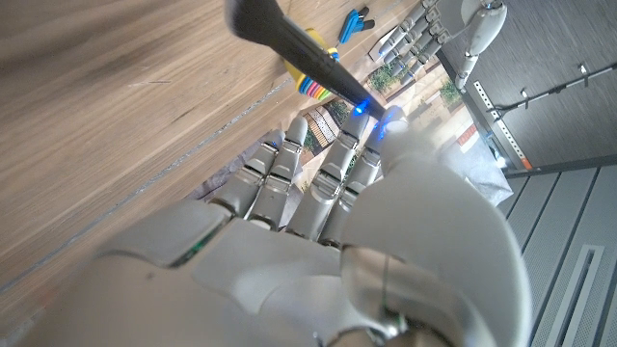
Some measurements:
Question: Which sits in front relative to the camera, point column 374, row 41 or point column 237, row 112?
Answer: point column 237, row 112

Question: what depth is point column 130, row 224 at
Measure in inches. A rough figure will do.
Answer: 17

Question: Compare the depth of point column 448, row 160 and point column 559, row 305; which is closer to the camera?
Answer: point column 448, row 160

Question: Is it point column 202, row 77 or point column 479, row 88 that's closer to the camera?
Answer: point column 202, row 77

